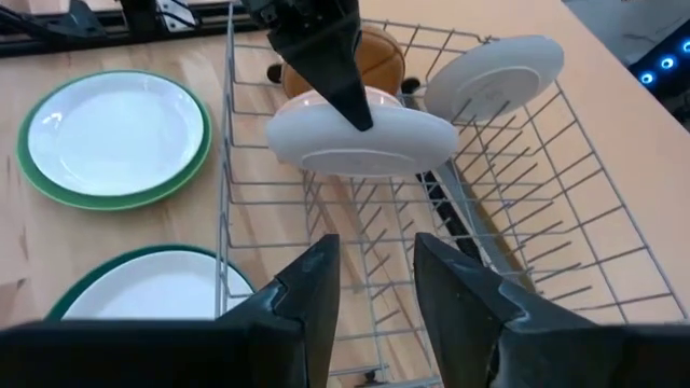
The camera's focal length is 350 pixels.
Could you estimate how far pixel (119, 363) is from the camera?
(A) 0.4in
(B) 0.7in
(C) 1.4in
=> C
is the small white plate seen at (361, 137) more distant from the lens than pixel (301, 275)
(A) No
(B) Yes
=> B
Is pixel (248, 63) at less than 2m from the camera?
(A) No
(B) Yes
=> B
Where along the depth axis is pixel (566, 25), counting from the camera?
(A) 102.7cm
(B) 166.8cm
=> A
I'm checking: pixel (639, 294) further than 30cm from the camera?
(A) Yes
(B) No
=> A
